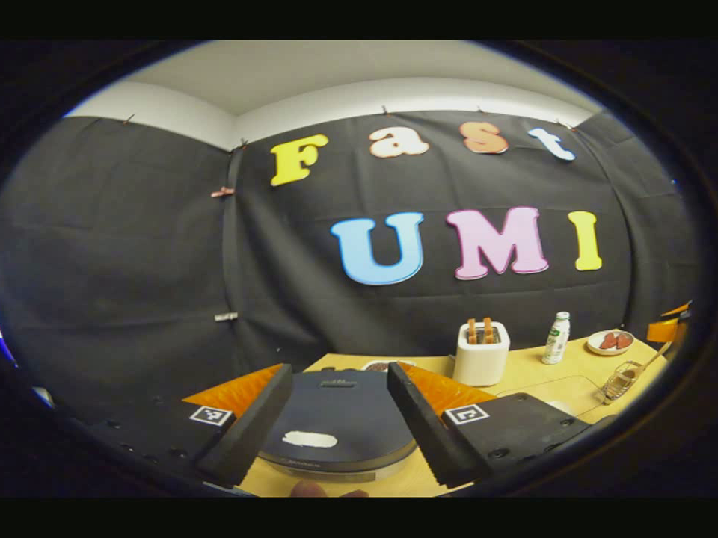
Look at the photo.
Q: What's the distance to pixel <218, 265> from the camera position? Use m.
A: 0.988 m, roughly.
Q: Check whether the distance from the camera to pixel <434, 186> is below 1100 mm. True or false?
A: True
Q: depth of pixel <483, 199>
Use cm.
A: About 77.8 cm.
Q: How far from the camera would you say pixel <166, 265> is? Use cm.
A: It's 73.5 cm away.
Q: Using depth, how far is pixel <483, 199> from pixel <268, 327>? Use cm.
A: roughly 112.4 cm
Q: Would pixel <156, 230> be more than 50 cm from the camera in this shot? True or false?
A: True
